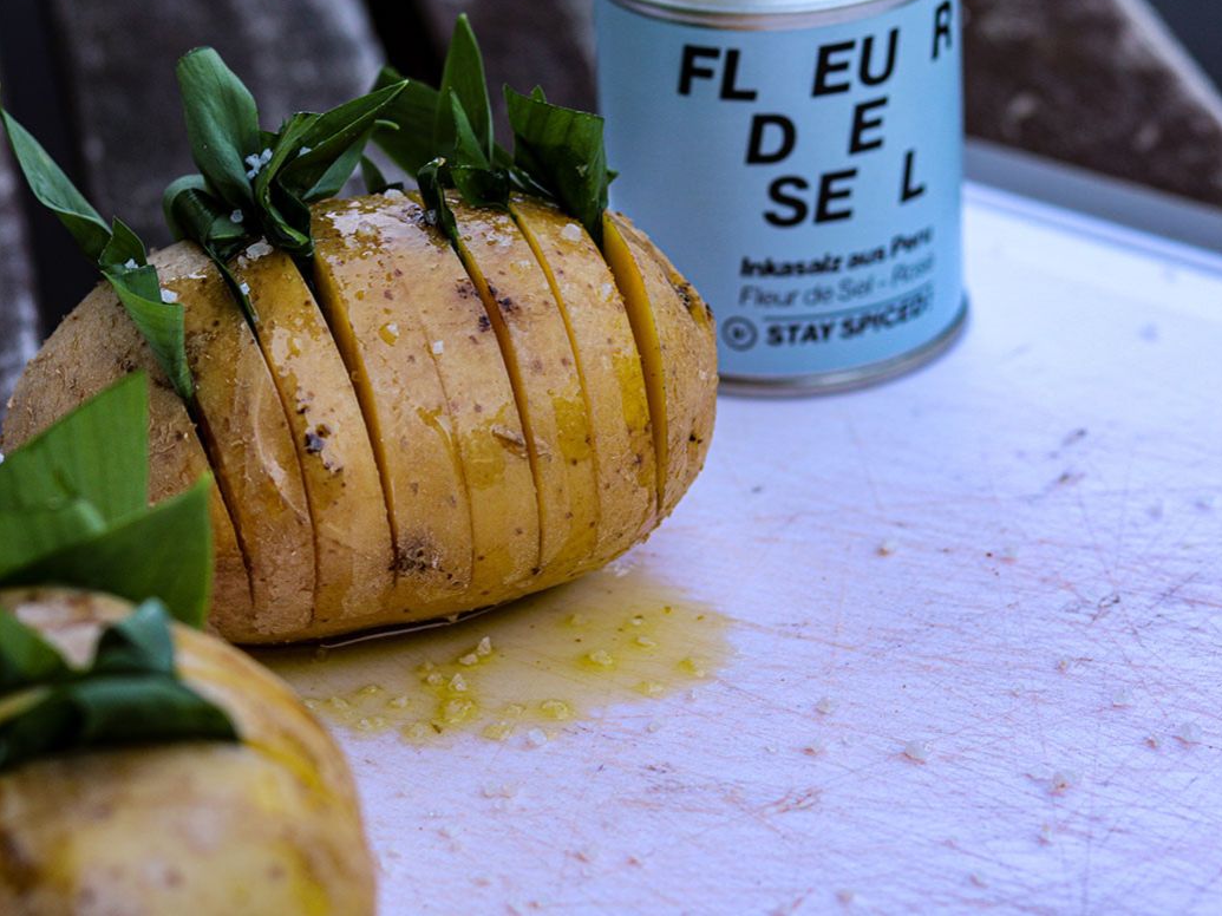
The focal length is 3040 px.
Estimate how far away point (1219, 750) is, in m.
0.414
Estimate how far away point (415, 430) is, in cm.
41.7
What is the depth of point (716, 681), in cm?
43.4
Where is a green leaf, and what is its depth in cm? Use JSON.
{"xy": [26, 745], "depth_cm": 33.8}
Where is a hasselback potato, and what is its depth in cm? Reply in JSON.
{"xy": [397, 360], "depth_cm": 41.9}
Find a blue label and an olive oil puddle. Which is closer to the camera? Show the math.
Blue label: pixel (797, 177), depth ≈ 48.8 cm
Olive oil puddle: pixel (515, 663), depth ≈ 44.0 cm
Comparison: 44.0 < 48.8
Answer: olive oil puddle
